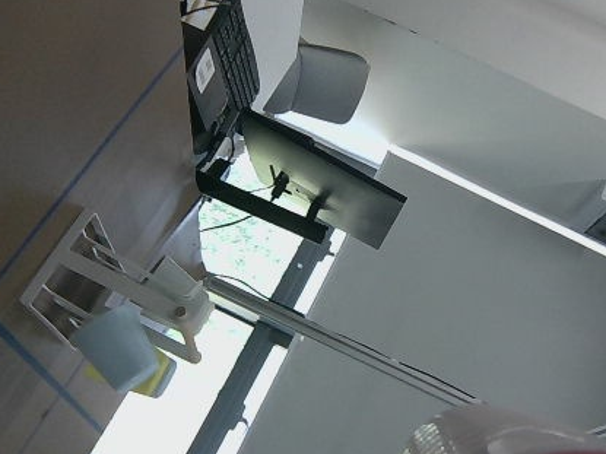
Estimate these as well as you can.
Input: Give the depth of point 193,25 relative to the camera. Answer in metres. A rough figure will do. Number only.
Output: 1.13
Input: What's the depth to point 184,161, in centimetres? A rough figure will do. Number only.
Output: 109
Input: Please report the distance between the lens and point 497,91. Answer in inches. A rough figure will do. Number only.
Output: 96
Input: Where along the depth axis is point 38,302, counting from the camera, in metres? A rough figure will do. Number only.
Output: 0.82
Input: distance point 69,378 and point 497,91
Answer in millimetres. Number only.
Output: 1888
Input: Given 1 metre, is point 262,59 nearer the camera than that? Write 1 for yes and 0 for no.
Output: 0
